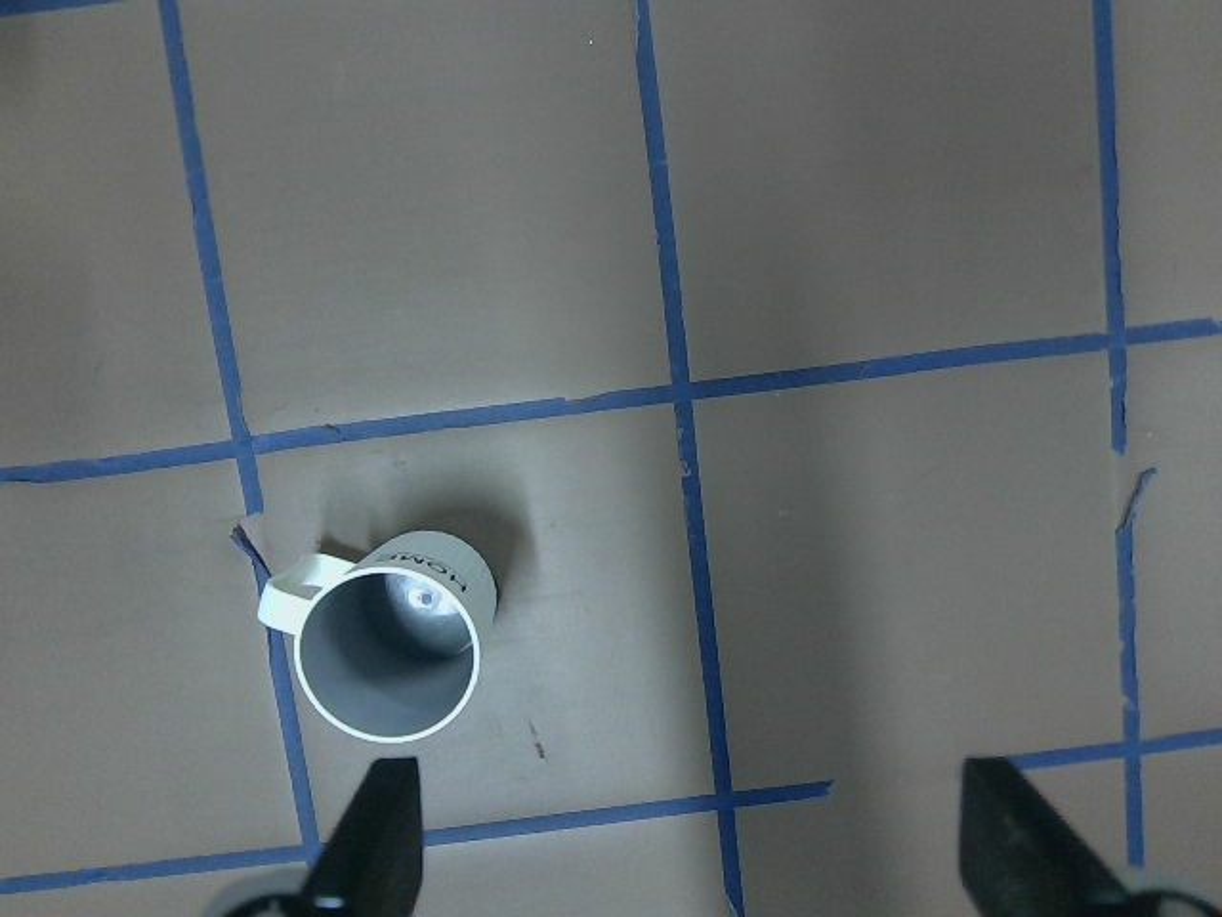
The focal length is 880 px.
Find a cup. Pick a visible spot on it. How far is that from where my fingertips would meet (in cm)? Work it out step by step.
Where the fingertips would meet: pixel (684, 778), depth ≈ 16.0 cm
Cup: pixel (392, 625), depth ≈ 49.5 cm
Forward = object depth − fingertip depth = 49.5 − 16.0 = 33.5 cm
Right of the fingertips ≈ -13.9 cm
Down from the fingertips ≈ 3.6 cm
Straight-line distance = √(forward² + right² + down²) = √(33.5² + (-13.9)² + 3.6²) = 36.4 cm
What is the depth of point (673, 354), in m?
0.479
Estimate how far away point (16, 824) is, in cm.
50.5
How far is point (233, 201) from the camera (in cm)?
46.4
